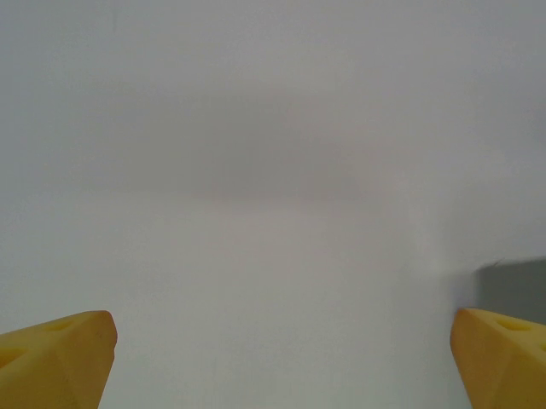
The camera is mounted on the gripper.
I want to know how far the spot at (450, 371) is from the spot at (204, 84). Give it in mm.
Answer: 312 millimeters
Depth estimate for the spot at (129, 135), please. Give it in mm.
Answer: 291 millimeters
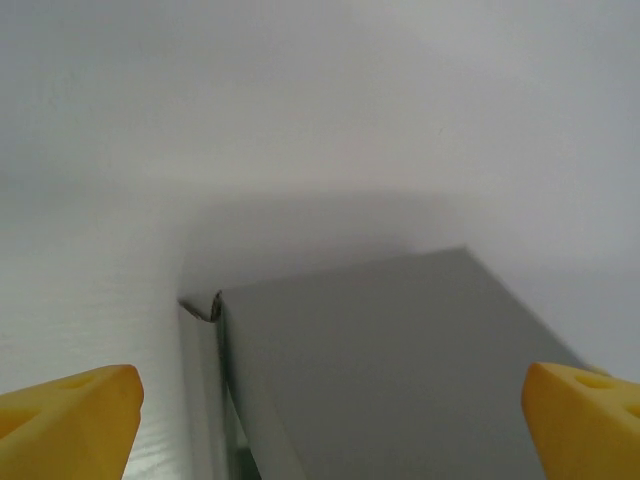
I want to know how far the spot at (228, 289) is from the spot at (180, 113). Give it in mm.
Answer: 79 millimeters
Depth estimate for the spot at (90, 16), please. Give it in mm.
Answer: 142 millimeters
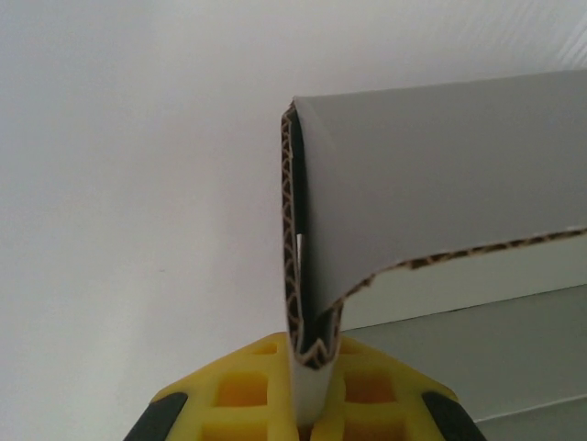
I want to know how far the spot at (253, 68) is from the spot at (47, 37). Give it in mm.
Answer: 95 millimeters
Depth estimate for the spot at (360, 67), please. Give it in mm.
Answer: 146 millimeters
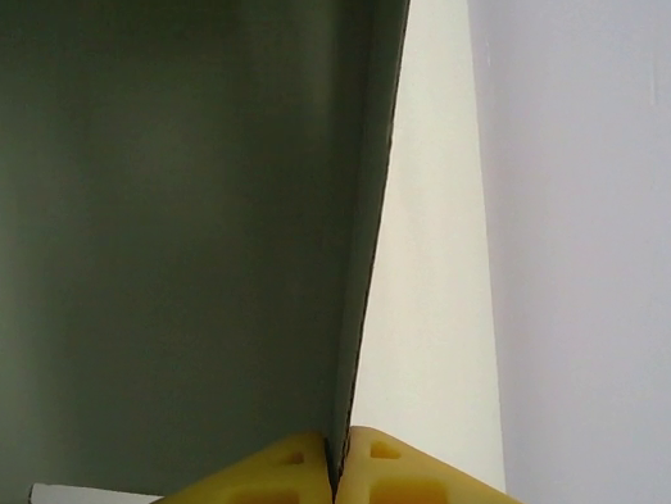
I want to know how far the spot at (497, 181) is from the spot at (204, 44). Give it in mm.
Answer: 354 millimeters
Depth estimate for the spot at (204, 44), please. Give it in mm.
Answer: 138 millimeters
